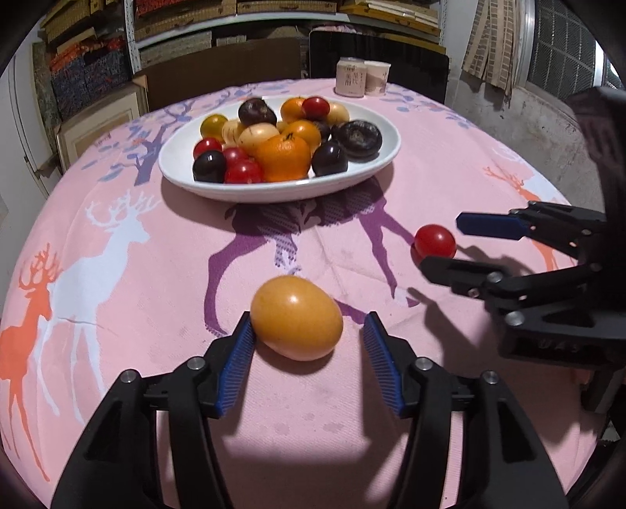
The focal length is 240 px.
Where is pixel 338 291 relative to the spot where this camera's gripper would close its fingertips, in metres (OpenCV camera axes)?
(0.018, -0.015, 0.014)

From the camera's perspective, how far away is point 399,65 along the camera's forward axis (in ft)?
3.406

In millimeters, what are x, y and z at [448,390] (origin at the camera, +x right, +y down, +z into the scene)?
(44, 42, 58)

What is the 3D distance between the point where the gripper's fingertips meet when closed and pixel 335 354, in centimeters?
2.4

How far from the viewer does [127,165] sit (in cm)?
25.4

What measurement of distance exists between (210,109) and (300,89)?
8.15 inches

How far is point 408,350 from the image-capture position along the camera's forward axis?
8.3 cm

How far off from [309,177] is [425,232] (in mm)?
111

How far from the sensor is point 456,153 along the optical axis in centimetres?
27.9

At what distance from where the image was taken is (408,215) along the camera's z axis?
0.188 metres

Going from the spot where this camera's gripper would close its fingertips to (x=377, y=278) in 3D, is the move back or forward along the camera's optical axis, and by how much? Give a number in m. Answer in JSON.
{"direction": "forward", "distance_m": 0.020}

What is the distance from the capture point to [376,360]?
94 mm

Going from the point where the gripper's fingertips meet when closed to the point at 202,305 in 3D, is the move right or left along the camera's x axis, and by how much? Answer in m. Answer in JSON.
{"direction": "left", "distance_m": 0.065}

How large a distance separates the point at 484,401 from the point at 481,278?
0.065 meters

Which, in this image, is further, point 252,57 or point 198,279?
point 252,57

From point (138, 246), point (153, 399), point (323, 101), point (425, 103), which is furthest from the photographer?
point (425, 103)

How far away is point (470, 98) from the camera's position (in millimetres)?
1091

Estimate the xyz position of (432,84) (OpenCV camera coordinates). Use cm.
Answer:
(84.4, -118.9, 117.1)

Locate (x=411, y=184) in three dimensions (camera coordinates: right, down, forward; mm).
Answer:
(102, -74, 218)

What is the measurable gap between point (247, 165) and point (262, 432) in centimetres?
17.0

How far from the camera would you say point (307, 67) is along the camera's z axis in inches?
40.02

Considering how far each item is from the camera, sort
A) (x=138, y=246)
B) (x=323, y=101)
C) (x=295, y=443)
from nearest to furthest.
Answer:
1. (x=295, y=443)
2. (x=138, y=246)
3. (x=323, y=101)

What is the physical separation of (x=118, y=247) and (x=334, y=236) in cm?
18.4

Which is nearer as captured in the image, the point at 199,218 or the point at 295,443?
the point at 295,443

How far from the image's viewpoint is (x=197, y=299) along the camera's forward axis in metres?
0.136

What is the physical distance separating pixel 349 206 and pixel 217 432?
0.601 ft

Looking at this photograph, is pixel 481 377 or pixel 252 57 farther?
pixel 252 57
